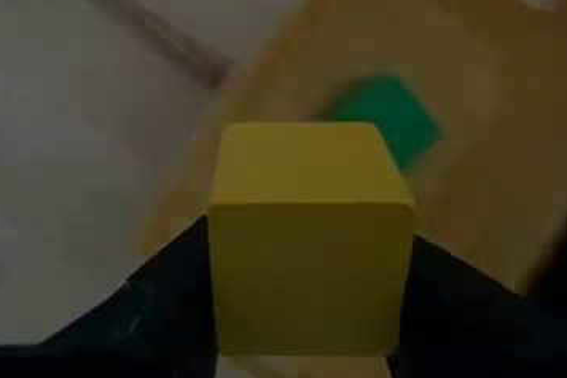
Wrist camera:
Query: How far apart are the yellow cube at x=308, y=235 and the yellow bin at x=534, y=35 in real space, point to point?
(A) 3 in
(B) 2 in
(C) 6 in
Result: C
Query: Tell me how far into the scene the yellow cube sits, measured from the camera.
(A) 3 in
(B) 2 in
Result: A
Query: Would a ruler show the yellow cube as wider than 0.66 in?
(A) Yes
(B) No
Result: A
